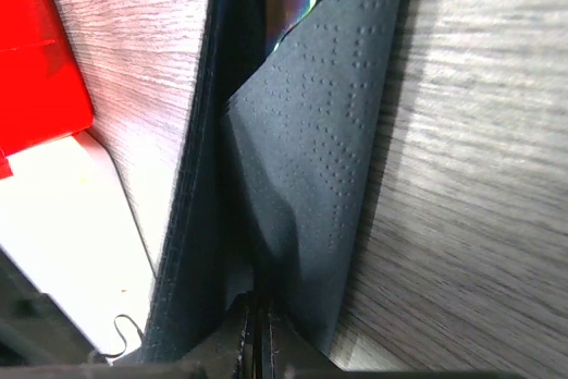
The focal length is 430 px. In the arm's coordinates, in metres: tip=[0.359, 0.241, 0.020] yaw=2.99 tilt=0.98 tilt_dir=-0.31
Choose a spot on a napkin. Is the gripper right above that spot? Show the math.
Napkin: pixel (322, 157)
Where the gripper would land: (283, 294)
Offset right in the image: about 0.022 m
Offset up in the image: about 0.068 m
Image right, in the arm's axes = (cos(yaw), sin(yaw)) = (cos(2.99), sin(2.99)) = (-0.989, 0.151)
Image up, in the arm's axes = (-sin(yaw), cos(yaw)) = (-0.151, -0.989)
Move = offset right * image right + offset up * image up = 0.022 * (-0.989, 0.151) + 0.068 * (-0.151, -0.989) = (-0.032, -0.064) m
New position = tip + move = (0.359, 0.241) + (-0.032, -0.064) = (0.327, 0.177) m
Distance to move = sqrt((-0.032)^2 + (-0.064)^2) = 0.072 m
Lined up (within 0.02 m)? 0.072 >= 0.02, so no
